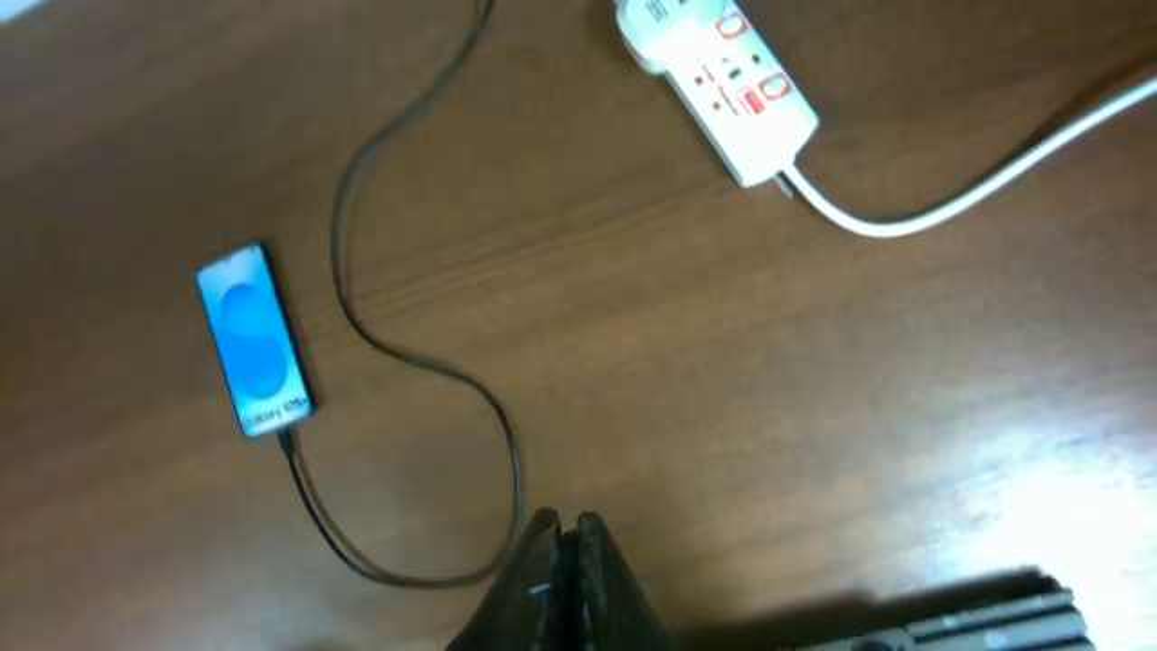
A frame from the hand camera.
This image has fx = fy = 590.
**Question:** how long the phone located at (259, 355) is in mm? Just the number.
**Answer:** 158

